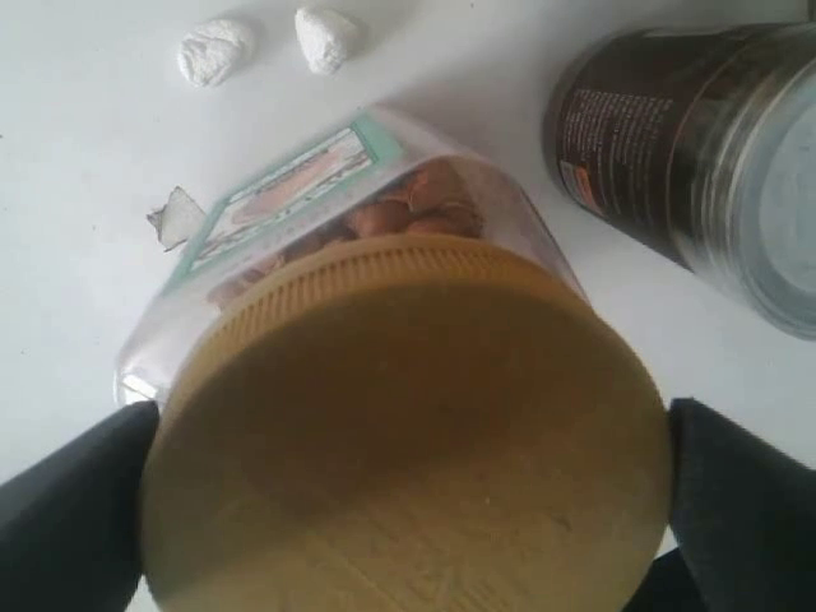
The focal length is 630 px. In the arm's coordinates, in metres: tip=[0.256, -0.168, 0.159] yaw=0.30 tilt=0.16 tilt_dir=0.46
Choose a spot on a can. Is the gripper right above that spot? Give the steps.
Can: at (689, 142)
Where the gripper would land: (414, 445)
Error right in the picture ~ 0.077 m
Error up in the picture ~ 0.050 m
Picture right, in the arm's axes = (cos(yaw), sin(yaw)) = (cos(0.30), sin(0.30)) = (0.955, 0.296)
Picture up, in the arm's axes = (-sin(yaw), cos(yaw)) = (-0.296, 0.955)
Move = error right * picture right + error up * picture up = 0.077 * (0.955, 0.296) + 0.050 * (-0.296, 0.955) = (0.059, 0.071) m
New position = tip + move = (0.256, -0.168) + (0.059, 0.071) = (0.315, -0.097) m
Length of the move = sqrt(0.059**2 + 0.071**2) = 0.092 m
Lined up (within 0.02 m)? 0.092 >= 0.02, so no
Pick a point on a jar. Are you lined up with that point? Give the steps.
Jar: at (397, 422)
Where the gripper would land: (414, 445)
Error right in the picture ~ -0.007 m
Error up in the picture ~ 0.021 m
Picture right, in the arm's axes = (cos(yaw), sin(yaw)) = (cos(0.30), sin(0.30)) = (0.955, 0.296)
Picture up, in the arm's axes = (-sin(yaw), cos(yaw)) = (-0.296, 0.955)
Move = error right * picture right + error up * picture up = -0.007 * (0.955, 0.296) + 0.021 * (-0.296, 0.955) = (-0.013, 0.018) m
New position = tip + move = (0.256, -0.168) + (-0.013, 0.018) = (0.243, -0.150) m
Length of the move = sqrt((-0.013)**2 + 0.018**2) = 0.022 m
Lined up (within 0.02 m)? 0.022 >= 0.02, so no
